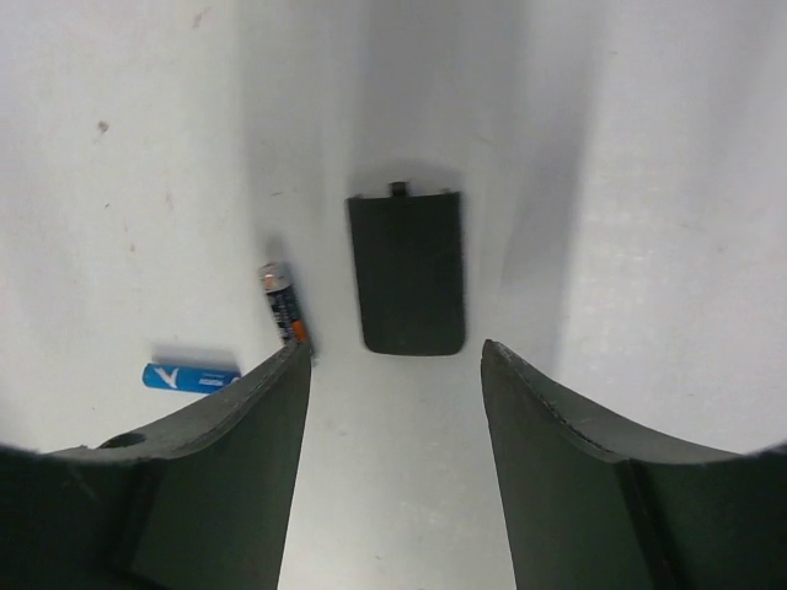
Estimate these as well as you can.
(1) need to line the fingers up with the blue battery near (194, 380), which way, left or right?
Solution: Going by the photo, left.
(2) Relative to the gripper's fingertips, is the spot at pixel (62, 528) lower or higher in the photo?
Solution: The spot at pixel (62, 528) is lower in the photo.
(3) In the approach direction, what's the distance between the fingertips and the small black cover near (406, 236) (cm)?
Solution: It's 4 cm.
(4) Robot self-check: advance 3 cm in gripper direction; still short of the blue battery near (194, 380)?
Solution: no
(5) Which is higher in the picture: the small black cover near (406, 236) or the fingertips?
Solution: The small black cover near (406, 236) is higher in the picture.
